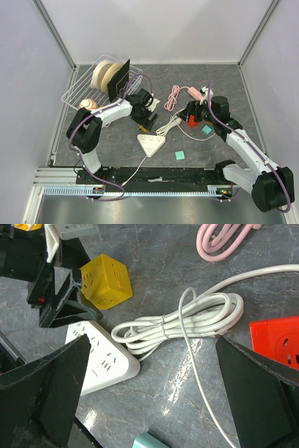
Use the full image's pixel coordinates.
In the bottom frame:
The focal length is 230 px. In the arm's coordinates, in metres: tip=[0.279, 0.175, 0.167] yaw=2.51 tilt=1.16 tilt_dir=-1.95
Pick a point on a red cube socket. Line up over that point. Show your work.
Red cube socket: pixel (293, 344)
Going straight down, the gripper lands at: (218, 350)
Error right in the image ~ 0.081 m
Error up in the image ~ 0.000 m
Image right, in the arm's axes = (cos(yaw), sin(yaw)) = (cos(2.51), sin(2.51)) = (-0.807, 0.590)
Image up, in the arm's axes = (-sin(yaw), cos(yaw)) = (-0.590, -0.807)
Move = error right * image right + error up * image up = 0.081 * (-0.807, 0.590) + 0.000 * (-0.590, -0.807) = (-0.065, 0.048) m
Target = tip + move = (0.279, 0.175) + (-0.065, 0.048) = (0.214, 0.223) m
Length of the move = sqrt((-0.065)**2 + 0.048**2) = 0.081 m
Lined up already (within 0.02 m)? 0.081 >= 0.02, so no
